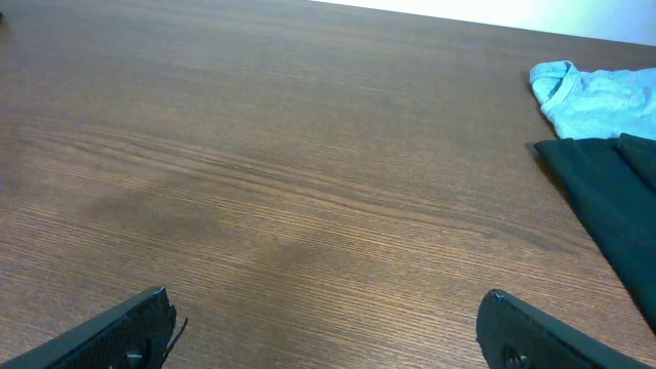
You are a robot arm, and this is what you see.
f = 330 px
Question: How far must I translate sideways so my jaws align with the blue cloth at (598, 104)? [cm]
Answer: right by 31.3 centimeters

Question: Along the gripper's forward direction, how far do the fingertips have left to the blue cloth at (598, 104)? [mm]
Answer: 314 millimeters

